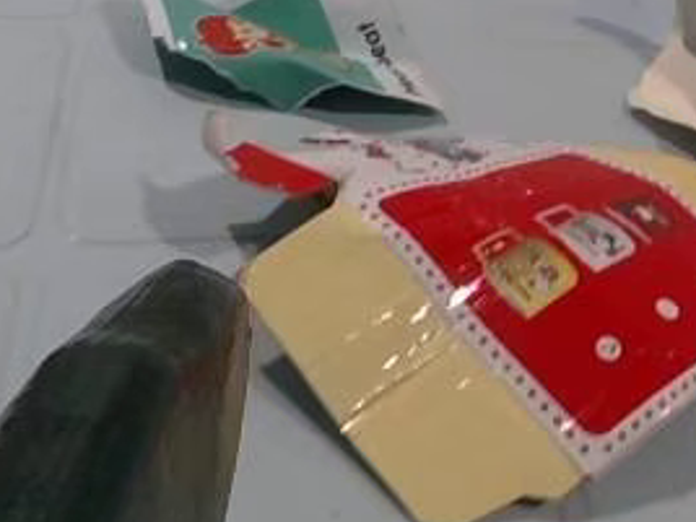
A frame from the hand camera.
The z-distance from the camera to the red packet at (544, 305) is 23 cm.
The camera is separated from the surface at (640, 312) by 23 cm.
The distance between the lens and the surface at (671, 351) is 22 cm.
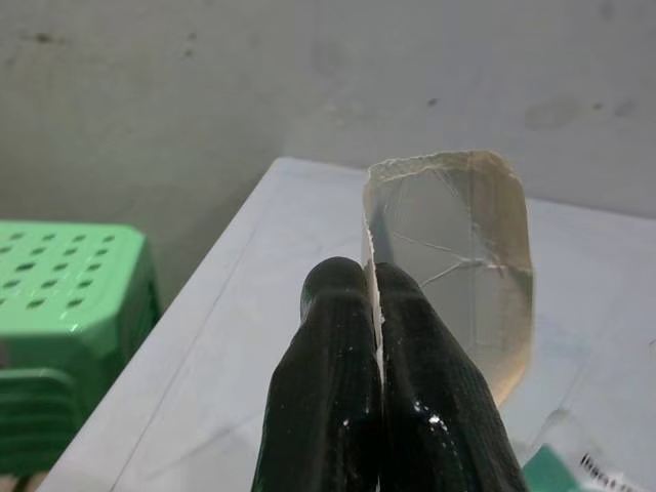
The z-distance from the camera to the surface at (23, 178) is 79 cm.
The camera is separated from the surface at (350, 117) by 63 cm.
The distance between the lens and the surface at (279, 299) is 30 cm.
